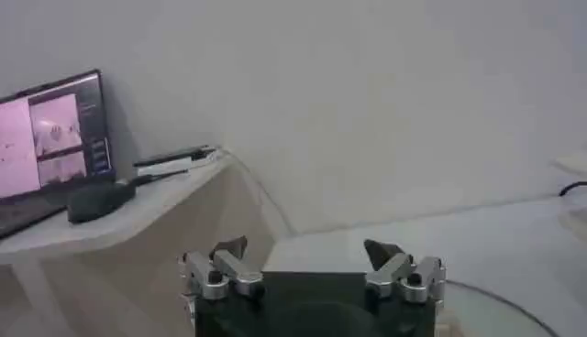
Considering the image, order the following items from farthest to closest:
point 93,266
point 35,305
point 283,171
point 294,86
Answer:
point 35,305, point 93,266, point 283,171, point 294,86

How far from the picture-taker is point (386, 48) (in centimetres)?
54.8

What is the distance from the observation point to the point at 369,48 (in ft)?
1.820

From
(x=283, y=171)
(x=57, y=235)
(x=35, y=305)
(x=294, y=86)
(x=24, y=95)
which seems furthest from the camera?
(x=35, y=305)

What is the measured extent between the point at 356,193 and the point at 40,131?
0.737m

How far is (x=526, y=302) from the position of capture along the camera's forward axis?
35.8cm

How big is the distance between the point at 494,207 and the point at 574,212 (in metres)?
0.313

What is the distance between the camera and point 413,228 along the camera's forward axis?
1.893 feet

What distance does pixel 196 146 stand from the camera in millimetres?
683

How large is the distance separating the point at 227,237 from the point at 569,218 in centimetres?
61.5

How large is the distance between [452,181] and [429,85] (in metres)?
0.190

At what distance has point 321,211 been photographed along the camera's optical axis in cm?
65.7

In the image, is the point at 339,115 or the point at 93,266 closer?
the point at 339,115

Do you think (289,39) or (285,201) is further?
(285,201)

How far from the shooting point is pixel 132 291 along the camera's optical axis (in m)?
0.837

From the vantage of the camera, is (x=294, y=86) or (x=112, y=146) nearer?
(x=294, y=86)

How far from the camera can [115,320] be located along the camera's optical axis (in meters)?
0.885

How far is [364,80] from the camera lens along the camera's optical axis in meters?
0.571

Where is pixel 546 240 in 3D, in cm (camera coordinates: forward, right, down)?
(44.7, 38.0, 10.6)

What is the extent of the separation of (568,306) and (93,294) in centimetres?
106.0

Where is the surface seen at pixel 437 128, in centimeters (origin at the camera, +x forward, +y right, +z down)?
(56.5, 27.5, -7.6)

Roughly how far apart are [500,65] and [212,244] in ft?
2.288

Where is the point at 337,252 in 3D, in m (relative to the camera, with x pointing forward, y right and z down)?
(0.570, 0.088, 0.157)
